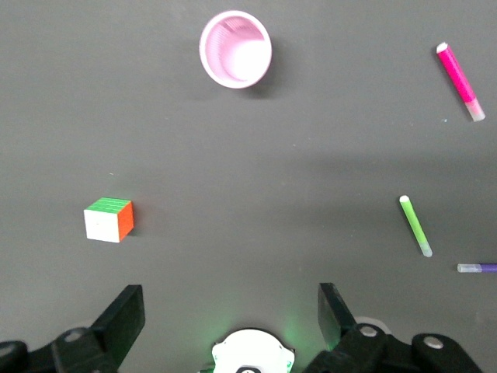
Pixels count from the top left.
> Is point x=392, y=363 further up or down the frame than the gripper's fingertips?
Down.
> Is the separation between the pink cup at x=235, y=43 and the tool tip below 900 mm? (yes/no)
Yes.
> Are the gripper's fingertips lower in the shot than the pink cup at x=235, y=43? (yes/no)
Yes.
